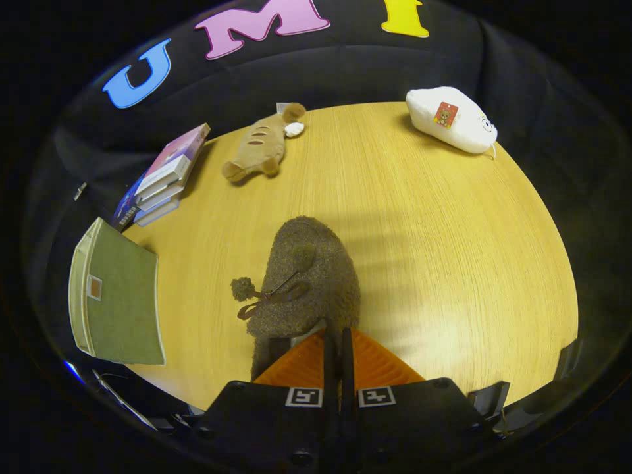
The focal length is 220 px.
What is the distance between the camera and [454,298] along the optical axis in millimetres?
201

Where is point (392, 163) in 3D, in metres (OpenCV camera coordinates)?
(0.127, -0.145, 0.332)

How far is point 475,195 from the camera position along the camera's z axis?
0.851ft

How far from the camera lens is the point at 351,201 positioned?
12.25 inches

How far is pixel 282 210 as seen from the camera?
13.37 inches

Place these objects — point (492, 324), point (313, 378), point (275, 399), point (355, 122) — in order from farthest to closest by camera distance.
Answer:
point (355, 122) > point (492, 324) > point (313, 378) > point (275, 399)

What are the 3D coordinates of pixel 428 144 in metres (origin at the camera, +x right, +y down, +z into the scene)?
(0.208, -0.208, 0.339)

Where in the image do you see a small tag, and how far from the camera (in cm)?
(450, 118), 23.9 cm

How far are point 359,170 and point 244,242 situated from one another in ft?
0.751

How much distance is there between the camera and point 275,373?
3.30 inches

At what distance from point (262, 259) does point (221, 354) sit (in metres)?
0.174

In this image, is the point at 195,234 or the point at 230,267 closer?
the point at 230,267

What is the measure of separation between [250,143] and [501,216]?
1.506 ft

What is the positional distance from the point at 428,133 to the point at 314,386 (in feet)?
1.499

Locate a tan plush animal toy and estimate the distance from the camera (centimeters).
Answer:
(260, 147), 36.8 centimeters

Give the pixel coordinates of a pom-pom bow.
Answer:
(242,289)

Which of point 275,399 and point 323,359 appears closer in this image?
point 275,399

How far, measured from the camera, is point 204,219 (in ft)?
1.276

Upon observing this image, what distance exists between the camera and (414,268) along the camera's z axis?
23.5 cm

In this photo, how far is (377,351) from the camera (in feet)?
0.335
